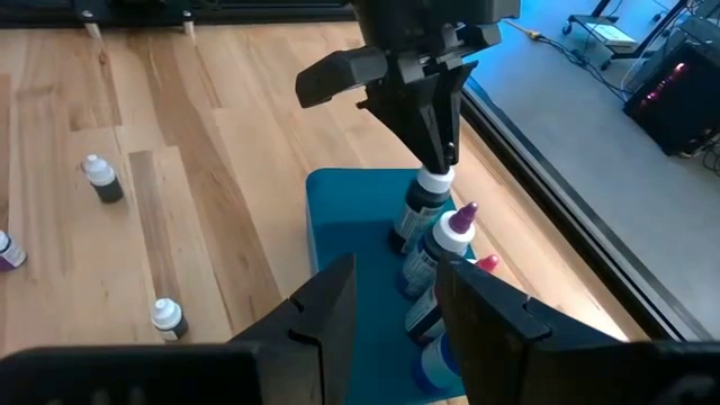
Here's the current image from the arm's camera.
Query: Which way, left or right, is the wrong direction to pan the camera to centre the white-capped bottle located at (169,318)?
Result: Right.
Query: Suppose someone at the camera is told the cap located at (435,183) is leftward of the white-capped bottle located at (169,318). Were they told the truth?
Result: No.
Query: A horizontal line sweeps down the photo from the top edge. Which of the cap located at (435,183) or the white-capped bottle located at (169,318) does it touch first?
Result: The cap.
